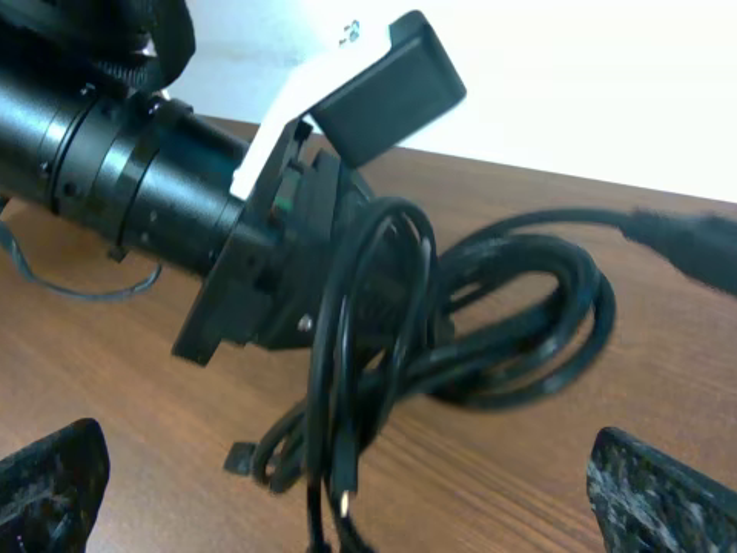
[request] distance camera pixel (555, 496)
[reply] Approximately 36.1 centimetres.
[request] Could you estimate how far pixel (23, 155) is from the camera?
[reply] Approximately 14.8 centimetres.
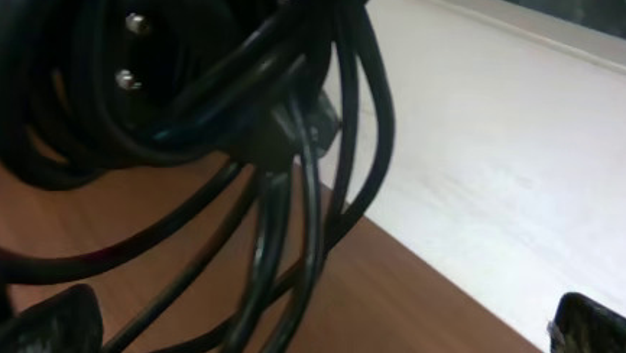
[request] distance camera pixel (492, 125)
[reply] Approximately 60.6 centimetres.
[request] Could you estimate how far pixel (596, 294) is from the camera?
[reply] Approximately 55.4 centimetres.
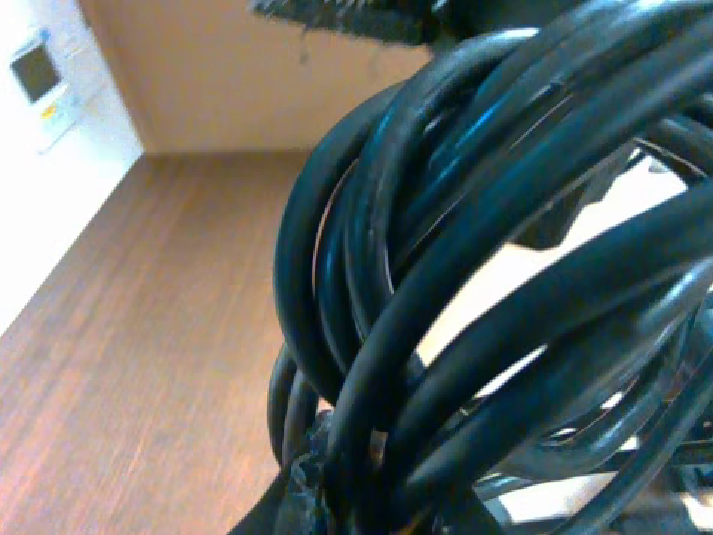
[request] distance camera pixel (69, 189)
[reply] Approximately 74.3 centimetres.
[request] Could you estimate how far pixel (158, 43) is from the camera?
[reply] Approximately 80.9 centimetres.
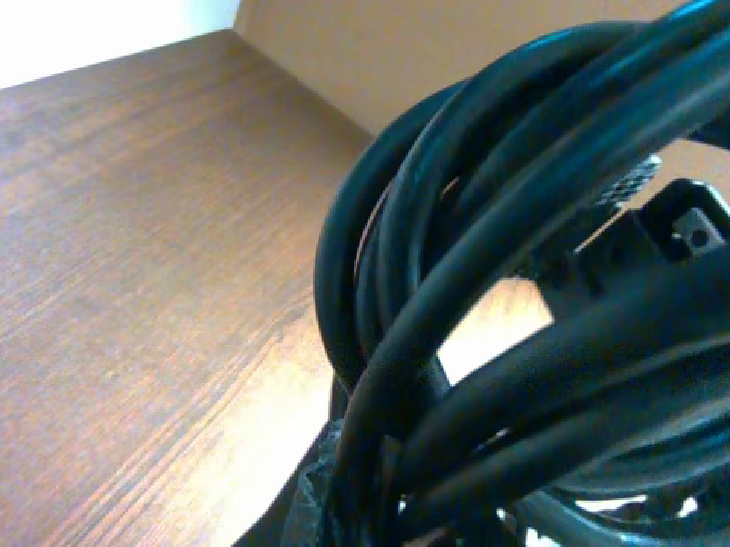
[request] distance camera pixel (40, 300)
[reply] Approximately 44.9 centimetres.
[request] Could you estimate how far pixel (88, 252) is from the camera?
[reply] Approximately 49.8 centimetres.
